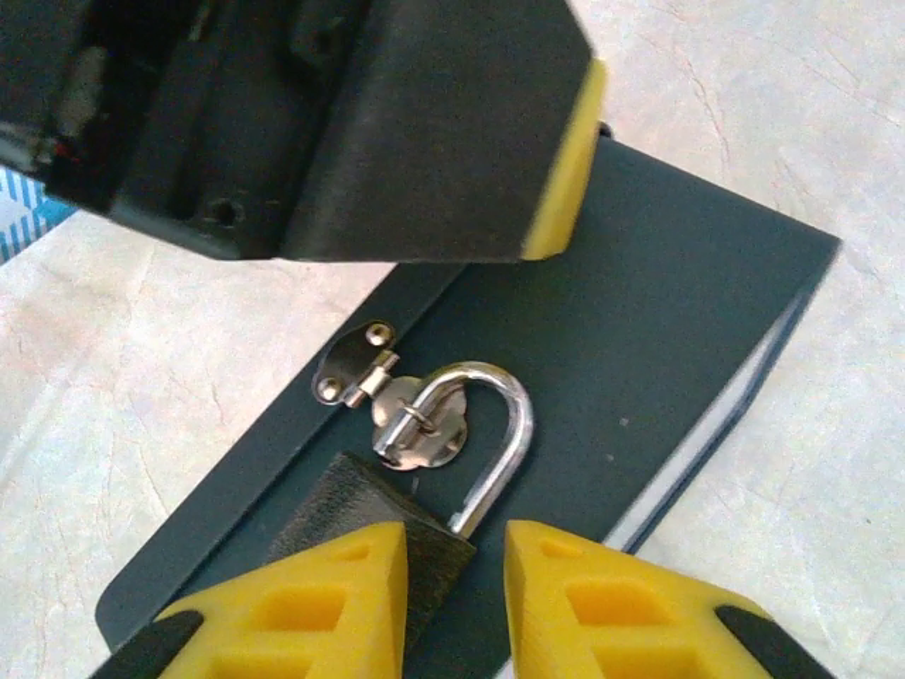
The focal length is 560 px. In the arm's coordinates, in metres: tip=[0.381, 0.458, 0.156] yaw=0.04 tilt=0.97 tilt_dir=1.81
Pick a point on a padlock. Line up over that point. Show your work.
Padlock: at (355, 511)
Going straight down, the gripper lands at: (466, 556)
Gap right in the picture ≈ -0.021 m
Gap up in the picture ≈ 0.009 m
Picture right, in the arm's axes = (cos(yaw), sin(yaw)) = (cos(0.04), sin(0.04)) = (0.999, 0.040)
Picture up, in the arm's axes = (-sin(yaw), cos(yaw)) = (-0.040, 0.999)
Move = gap right * picture right + gap up * picture up = -0.021 * (0.999, 0.040) + 0.009 * (-0.040, 0.999) = (-0.021, 0.008) m
Goal = tip + move = (0.381, 0.458) + (-0.021, 0.008) = (0.360, 0.466) m
Length of the move = sqrt((-0.021)^2 + 0.008^2) = 0.022 m
Lined up to begin with (within 0.02 m)? 0.022 >= 0.02, so no
